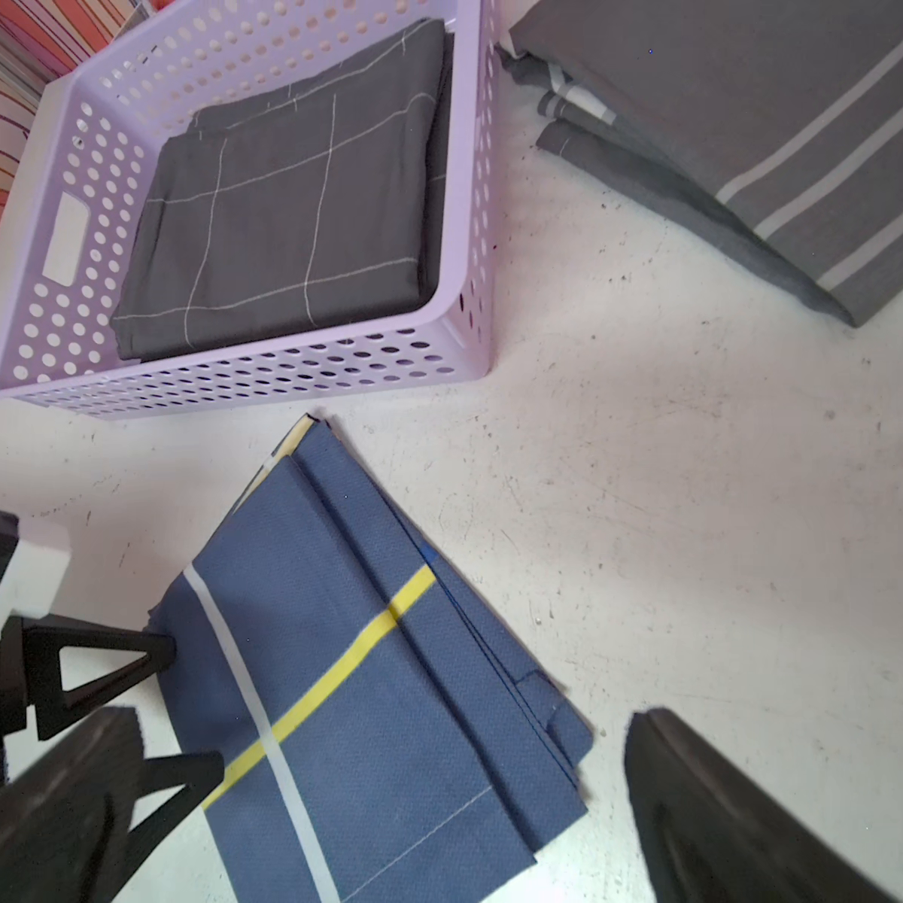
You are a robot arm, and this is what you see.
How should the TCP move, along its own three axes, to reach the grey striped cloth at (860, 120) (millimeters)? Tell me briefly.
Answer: Travel 182 mm right, 108 mm up and 172 mm forward.
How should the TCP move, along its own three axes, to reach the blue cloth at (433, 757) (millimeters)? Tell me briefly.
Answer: Travel 16 mm right, 125 mm down and 81 mm forward.
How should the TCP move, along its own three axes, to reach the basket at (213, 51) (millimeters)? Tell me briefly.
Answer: Travel 133 mm left, 165 mm up and 377 mm forward.
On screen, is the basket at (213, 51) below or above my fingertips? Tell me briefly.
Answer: In the 2D image, the basket at (213, 51) is above the fingertips.
